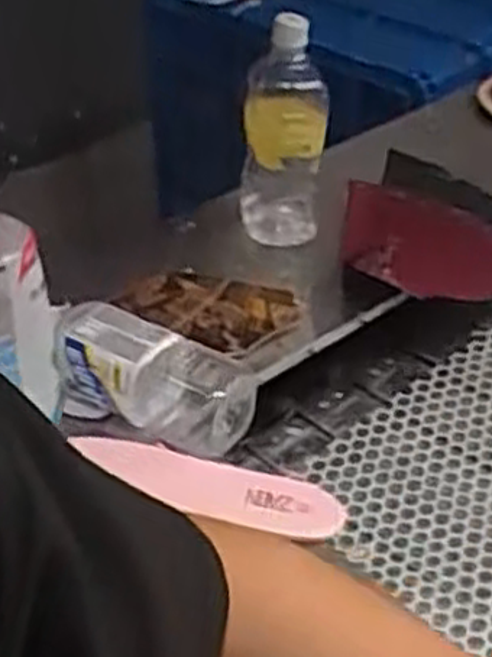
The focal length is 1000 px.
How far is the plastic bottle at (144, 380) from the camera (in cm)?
74.6
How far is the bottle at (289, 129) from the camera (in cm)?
92.9
